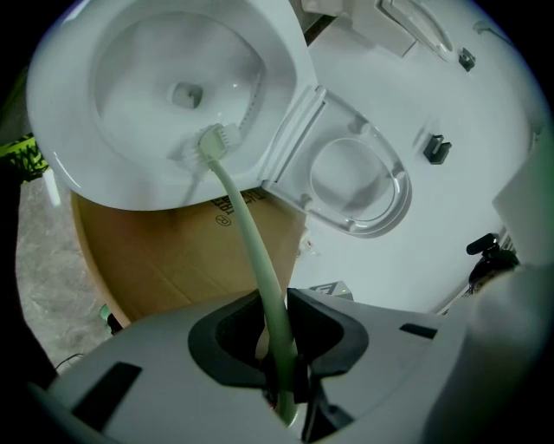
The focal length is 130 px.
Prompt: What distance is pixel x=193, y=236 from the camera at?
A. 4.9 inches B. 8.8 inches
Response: B. 8.8 inches

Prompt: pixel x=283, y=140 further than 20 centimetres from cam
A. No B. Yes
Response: B. Yes

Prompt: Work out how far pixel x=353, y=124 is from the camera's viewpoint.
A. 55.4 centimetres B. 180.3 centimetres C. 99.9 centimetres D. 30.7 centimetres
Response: D. 30.7 centimetres

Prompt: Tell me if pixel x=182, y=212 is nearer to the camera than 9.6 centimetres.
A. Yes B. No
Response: B. No

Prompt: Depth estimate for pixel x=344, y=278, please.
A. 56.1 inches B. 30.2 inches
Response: B. 30.2 inches

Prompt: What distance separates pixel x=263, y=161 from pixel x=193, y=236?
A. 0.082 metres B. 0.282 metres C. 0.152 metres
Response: B. 0.282 metres

